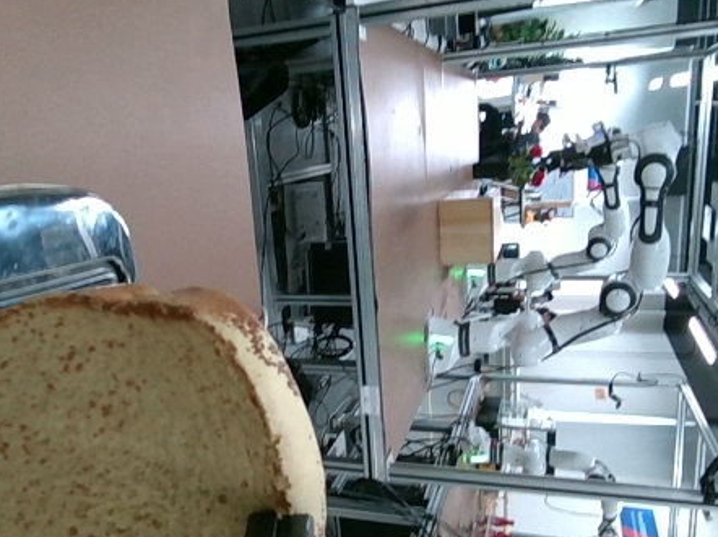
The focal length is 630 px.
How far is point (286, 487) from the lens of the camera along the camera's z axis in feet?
0.485

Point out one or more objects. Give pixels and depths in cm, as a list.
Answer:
- slice [75, 463]: 16.6 cm

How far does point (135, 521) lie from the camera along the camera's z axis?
162 millimetres

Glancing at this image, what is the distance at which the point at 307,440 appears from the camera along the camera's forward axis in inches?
6.13

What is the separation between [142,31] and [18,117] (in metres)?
0.223

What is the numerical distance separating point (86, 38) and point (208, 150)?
0.778 ft

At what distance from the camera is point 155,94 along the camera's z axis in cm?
71.5

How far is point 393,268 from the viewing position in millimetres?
1802

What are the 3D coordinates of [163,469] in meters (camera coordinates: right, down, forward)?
(-0.051, 0.053, 0.158)

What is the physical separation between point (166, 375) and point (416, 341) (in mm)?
1951

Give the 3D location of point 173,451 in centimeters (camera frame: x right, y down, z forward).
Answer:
(-4.8, 4.8, 15.7)

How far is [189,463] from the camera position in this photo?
0.156m

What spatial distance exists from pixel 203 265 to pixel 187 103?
20.2 cm

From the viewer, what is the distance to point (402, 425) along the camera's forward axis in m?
1.897

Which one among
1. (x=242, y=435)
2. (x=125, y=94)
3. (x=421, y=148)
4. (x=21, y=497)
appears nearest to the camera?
(x=242, y=435)

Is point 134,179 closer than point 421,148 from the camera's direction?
Yes

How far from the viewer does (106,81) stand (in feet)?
2.081

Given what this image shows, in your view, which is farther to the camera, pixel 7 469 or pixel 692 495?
pixel 692 495
